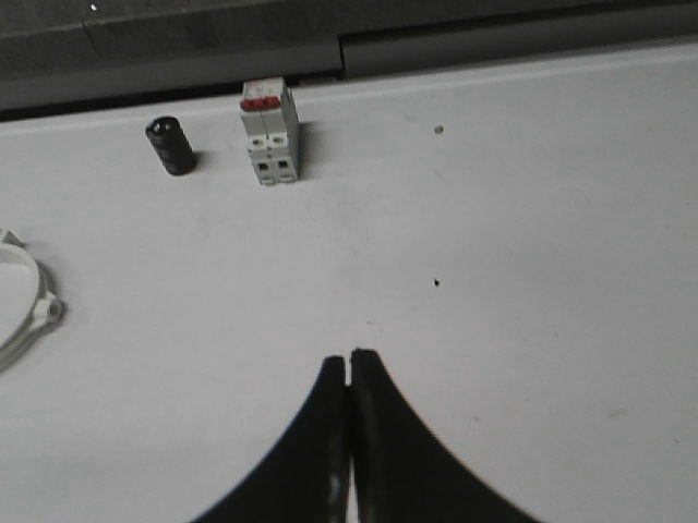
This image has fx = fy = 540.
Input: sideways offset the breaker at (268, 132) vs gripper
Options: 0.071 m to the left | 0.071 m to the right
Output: 0.071 m to the left
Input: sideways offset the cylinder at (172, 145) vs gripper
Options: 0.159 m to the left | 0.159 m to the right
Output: 0.159 m to the left
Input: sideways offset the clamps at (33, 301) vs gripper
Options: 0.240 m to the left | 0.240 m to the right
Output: 0.240 m to the left
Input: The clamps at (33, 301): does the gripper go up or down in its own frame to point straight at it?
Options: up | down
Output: down
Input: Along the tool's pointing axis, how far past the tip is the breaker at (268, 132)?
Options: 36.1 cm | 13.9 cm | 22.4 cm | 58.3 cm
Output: 36.1 cm
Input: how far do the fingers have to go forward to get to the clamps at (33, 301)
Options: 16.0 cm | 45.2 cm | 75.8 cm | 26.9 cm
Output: 26.9 cm
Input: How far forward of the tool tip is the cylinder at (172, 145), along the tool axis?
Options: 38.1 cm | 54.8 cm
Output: 38.1 cm
